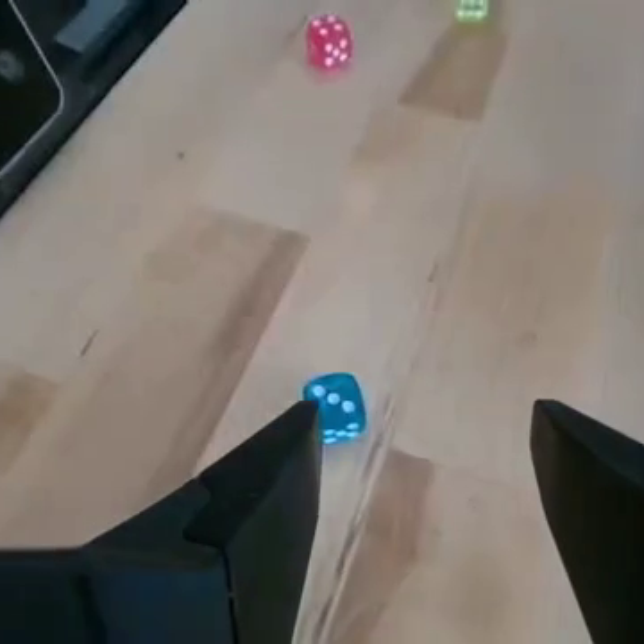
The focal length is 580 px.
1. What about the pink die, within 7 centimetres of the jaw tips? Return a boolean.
false
